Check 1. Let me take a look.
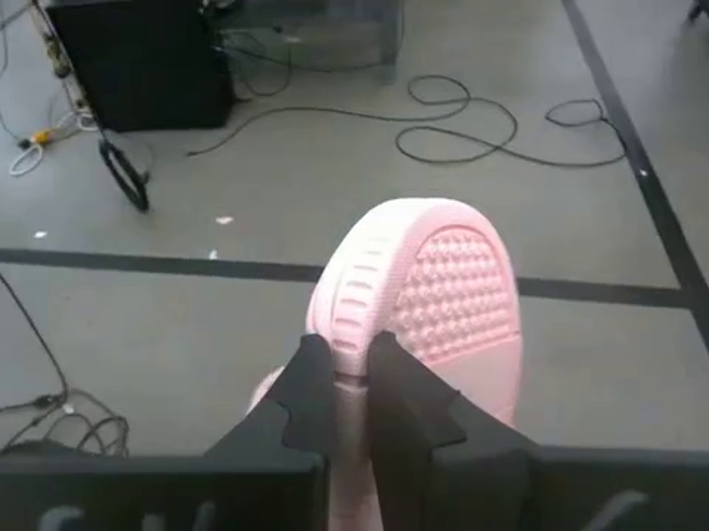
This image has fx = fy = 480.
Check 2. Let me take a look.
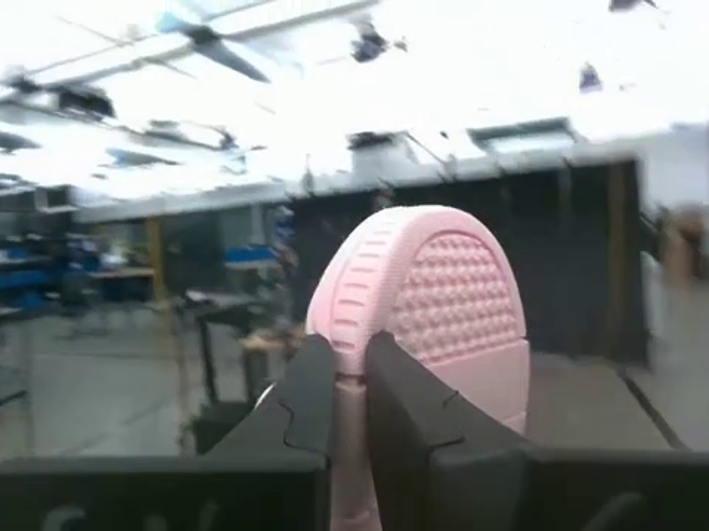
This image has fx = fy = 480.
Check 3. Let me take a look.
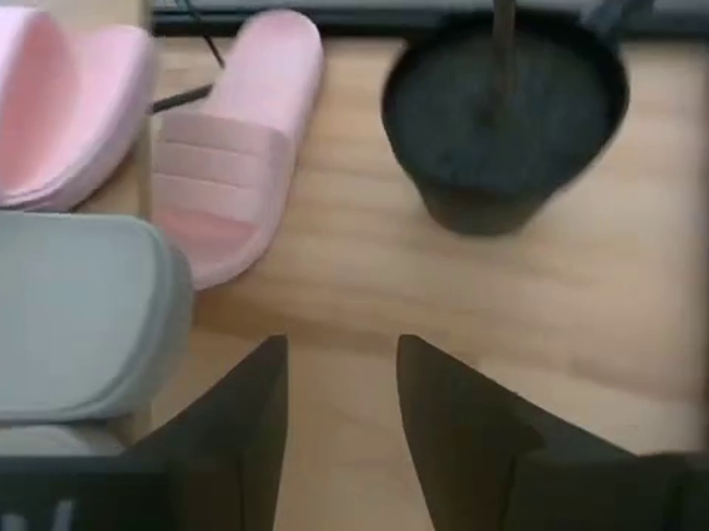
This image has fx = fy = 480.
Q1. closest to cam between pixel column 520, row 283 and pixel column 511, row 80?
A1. pixel column 511, row 80

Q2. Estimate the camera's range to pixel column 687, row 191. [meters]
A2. 0.34

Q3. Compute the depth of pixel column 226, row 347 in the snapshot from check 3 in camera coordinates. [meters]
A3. 0.34

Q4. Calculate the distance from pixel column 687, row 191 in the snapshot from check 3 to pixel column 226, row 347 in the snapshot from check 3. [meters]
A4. 0.33

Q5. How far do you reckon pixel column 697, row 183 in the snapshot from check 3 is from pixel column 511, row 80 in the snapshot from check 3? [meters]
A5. 0.16

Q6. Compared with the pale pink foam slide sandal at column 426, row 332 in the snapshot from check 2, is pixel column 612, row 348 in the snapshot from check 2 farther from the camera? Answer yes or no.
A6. Yes.

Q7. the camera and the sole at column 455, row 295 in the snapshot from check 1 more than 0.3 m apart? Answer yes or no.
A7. No.

